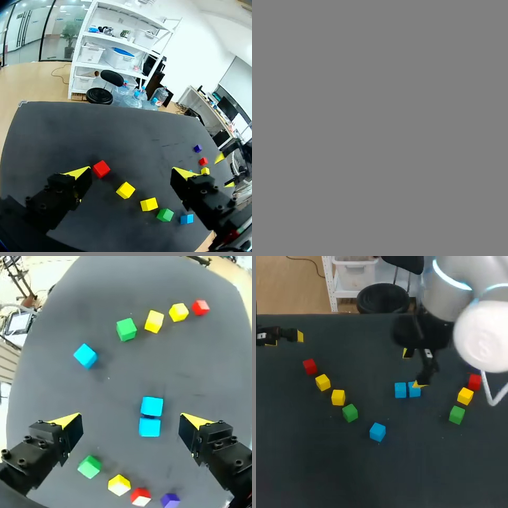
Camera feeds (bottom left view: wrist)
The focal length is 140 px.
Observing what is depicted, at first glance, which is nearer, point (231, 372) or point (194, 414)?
point (194, 414)

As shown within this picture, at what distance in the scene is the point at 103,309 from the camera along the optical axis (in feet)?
0.884

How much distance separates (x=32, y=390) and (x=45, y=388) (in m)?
0.036

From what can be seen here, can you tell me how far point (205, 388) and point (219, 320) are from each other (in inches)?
8.65

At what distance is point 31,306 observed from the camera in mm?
1056

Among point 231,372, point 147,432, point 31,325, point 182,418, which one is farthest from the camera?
point 31,325

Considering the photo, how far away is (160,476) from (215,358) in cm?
30.6

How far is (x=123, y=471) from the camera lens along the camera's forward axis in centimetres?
23.0

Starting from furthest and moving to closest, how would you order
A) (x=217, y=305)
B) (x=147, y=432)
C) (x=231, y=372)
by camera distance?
1. (x=217, y=305)
2. (x=231, y=372)
3. (x=147, y=432)

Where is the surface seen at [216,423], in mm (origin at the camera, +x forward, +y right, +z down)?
(70, 58, 29)

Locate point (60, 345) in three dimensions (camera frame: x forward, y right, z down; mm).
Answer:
(252, -138, -73)

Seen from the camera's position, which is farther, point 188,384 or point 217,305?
point 217,305

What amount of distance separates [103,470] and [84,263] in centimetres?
56.0

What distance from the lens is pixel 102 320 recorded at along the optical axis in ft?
0.872

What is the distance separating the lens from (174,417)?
0.252m

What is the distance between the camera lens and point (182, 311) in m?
0.252

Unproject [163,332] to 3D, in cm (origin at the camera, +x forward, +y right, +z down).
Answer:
(27.3, 8.2, -10.9)

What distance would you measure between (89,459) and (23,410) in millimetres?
175

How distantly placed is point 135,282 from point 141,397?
0.297m

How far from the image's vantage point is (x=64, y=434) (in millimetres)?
81

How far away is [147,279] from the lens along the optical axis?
29.3 cm

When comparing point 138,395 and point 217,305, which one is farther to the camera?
point 217,305

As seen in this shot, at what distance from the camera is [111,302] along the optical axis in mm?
274
